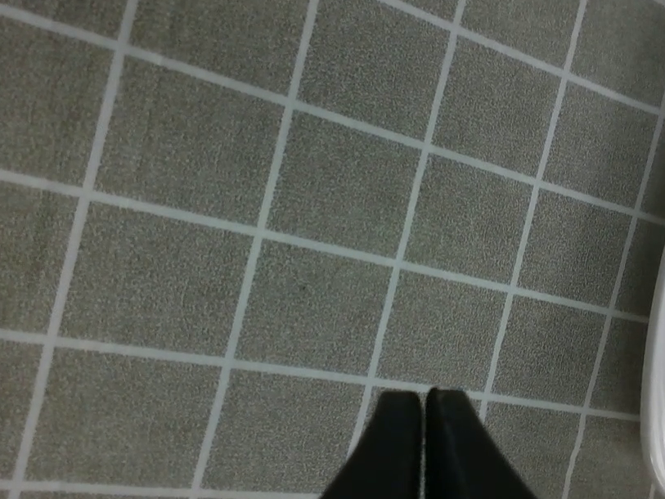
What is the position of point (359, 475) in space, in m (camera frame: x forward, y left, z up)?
(0.087, -0.003, -0.027)

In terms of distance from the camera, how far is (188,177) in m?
0.21

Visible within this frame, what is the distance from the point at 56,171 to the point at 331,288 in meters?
0.09

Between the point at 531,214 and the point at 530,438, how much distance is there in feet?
0.28

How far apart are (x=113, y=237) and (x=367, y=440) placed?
0.437 ft

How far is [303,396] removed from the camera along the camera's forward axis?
0.24 m

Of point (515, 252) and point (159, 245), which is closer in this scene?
point (159, 245)

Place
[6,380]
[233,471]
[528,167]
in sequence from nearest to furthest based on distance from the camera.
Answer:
1. [6,380]
2. [233,471]
3. [528,167]

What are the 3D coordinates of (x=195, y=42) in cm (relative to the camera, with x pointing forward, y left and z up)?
(21.2, 3.8, 5.8)

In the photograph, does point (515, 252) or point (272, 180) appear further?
point (515, 252)

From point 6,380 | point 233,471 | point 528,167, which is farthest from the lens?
point 528,167

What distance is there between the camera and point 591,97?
0.27m

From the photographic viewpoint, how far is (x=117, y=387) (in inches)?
8.43

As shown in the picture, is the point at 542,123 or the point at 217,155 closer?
the point at 217,155

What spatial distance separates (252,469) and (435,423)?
0.14 meters

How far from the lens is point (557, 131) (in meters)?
0.27

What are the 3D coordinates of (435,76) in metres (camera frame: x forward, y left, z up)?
(0.243, -0.034, 0.057)

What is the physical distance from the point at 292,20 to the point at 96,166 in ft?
0.23

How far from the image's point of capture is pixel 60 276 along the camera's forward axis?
0.673 ft

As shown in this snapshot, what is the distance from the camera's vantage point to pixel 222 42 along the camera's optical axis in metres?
0.21

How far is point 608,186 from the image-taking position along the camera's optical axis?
0.914 feet

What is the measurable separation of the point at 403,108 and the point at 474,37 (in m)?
0.04

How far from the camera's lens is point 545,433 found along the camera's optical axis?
280 millimetres
